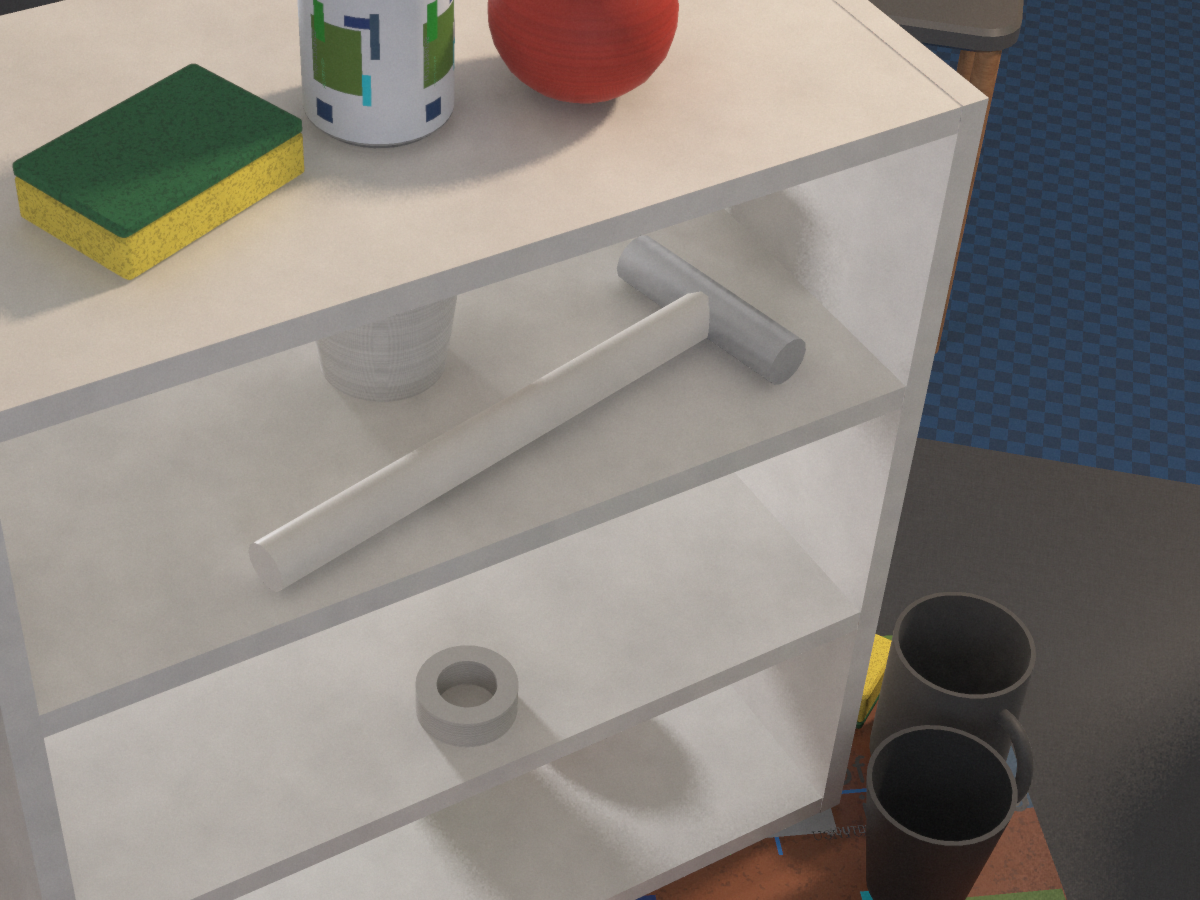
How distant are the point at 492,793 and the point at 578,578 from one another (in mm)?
176

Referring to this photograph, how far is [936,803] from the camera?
1271mm

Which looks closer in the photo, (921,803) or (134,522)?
(134,522)

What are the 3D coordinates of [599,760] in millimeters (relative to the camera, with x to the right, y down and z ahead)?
(0, 193, 1312)

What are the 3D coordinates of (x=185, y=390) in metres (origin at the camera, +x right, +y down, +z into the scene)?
(-0.204, -0.029, 1.039)

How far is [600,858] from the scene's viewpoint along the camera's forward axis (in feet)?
4.127

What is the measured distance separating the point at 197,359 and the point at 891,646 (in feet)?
1.976

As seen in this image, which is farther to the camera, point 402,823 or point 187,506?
point 402,823

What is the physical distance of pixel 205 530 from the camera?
96.9 cm

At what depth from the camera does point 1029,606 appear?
144.9 cm

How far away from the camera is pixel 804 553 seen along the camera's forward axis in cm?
121.6

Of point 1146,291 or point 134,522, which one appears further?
point 1146,291

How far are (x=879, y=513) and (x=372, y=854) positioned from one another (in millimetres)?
371

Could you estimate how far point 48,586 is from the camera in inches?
36.96

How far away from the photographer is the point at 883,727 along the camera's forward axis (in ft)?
4.308

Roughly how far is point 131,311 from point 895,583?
76.2 cm

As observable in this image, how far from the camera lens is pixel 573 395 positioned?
102.0cm
